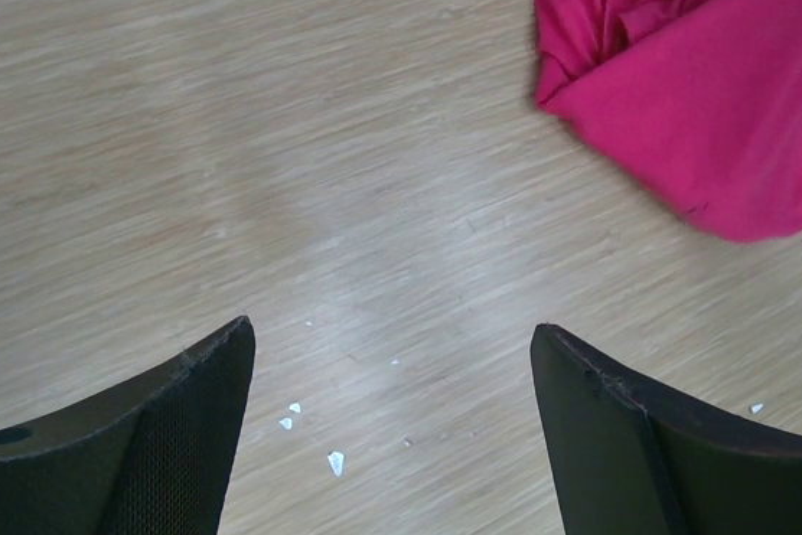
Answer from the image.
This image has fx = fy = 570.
Along the approach vector, what's the offset from the TCP to the cloth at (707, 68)? Reply in plain English.
That'd be 9.3 inches.
side-to-side offset of the cloth from fingertips
Reply in plain English.
Probably 7.6 inches to the right.
